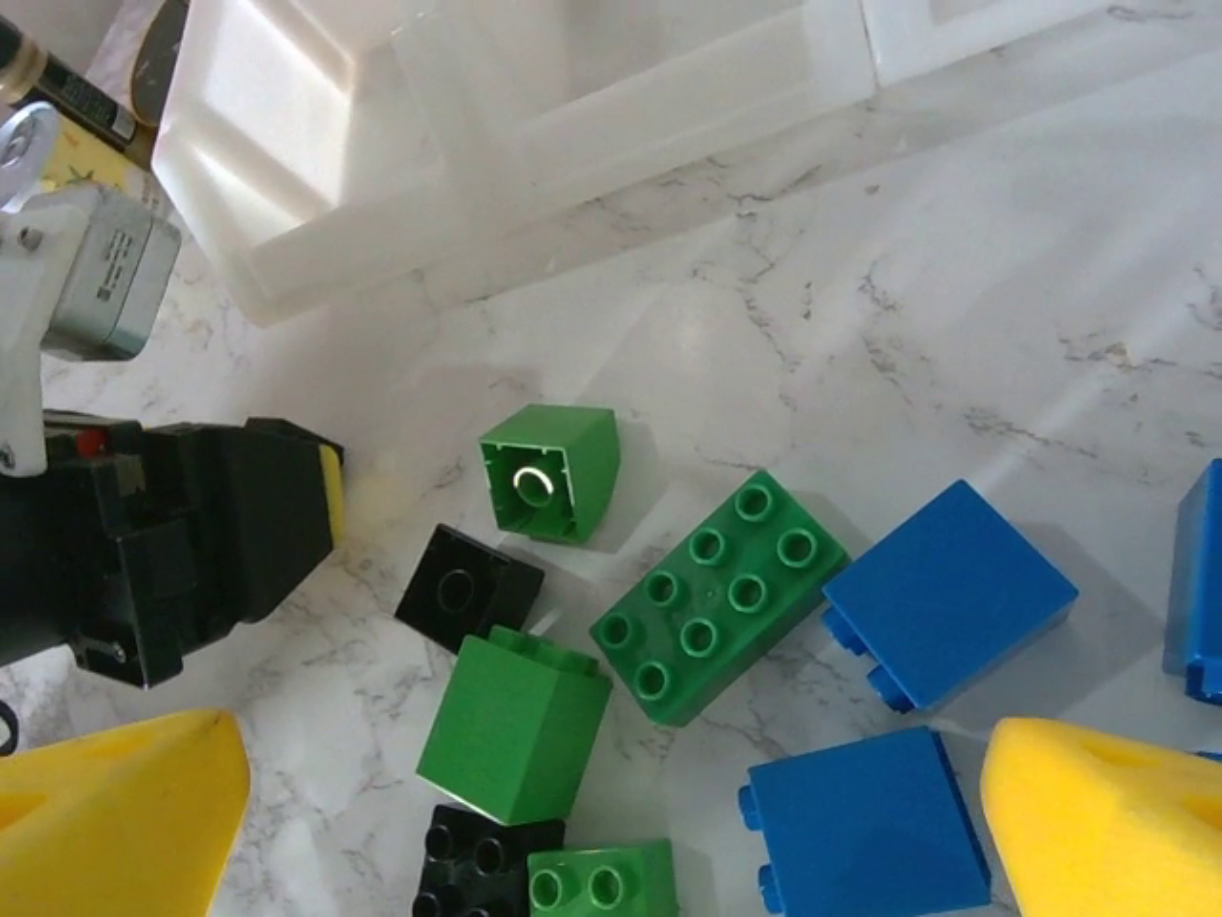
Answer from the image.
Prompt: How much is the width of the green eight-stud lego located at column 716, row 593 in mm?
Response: The real width of the green eight-stud lego located at column 716, row 593 is roughly 35 mm.

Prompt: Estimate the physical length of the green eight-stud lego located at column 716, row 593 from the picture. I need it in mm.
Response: Taking its longest dimension, the green eight-stud lego located at column 716, row 593 measures about 62 mm.

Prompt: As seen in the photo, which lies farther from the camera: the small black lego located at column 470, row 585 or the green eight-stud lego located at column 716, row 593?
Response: Between the green eight-stud lego located at column 716, row 593 and the small black lego located at column 470, row 585, the one that lies farther from the camera is the small black lego.

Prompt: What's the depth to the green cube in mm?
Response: By my estimate, the green cube is 188 mm from the camera.

